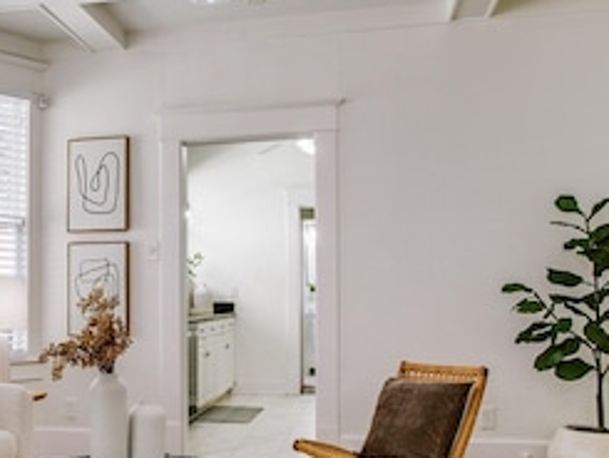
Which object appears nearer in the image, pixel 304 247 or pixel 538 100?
pixel 538 100

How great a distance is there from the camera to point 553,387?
472cm

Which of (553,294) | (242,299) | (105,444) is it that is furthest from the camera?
(242,299)

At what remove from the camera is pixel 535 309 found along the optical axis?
14.3 ft

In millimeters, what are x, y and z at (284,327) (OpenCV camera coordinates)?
(-259, 1123, 8719)

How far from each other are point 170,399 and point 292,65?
2256mm

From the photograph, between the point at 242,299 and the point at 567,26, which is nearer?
the point at 567,26

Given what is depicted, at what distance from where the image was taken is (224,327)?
793cm

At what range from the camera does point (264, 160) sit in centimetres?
876

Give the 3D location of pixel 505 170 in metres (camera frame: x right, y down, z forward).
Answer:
(1.14, -0.33, 4.86)

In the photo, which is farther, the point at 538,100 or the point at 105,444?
the point at 538,100

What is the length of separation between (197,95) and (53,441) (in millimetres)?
2454

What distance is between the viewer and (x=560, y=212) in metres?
4.86

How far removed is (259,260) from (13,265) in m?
4.18

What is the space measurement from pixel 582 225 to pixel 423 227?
86 cm

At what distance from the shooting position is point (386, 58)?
4959 millimetres

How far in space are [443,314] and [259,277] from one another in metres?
4.19

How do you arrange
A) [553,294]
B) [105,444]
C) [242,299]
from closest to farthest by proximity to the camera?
[105,444], [553,294], [242,299]

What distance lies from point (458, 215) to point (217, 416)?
10.3 feet

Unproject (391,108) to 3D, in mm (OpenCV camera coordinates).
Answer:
(494, -722, 4929)

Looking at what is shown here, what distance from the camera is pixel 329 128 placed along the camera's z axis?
193 inches

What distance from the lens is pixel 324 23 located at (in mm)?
4970

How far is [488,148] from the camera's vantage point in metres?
4.88
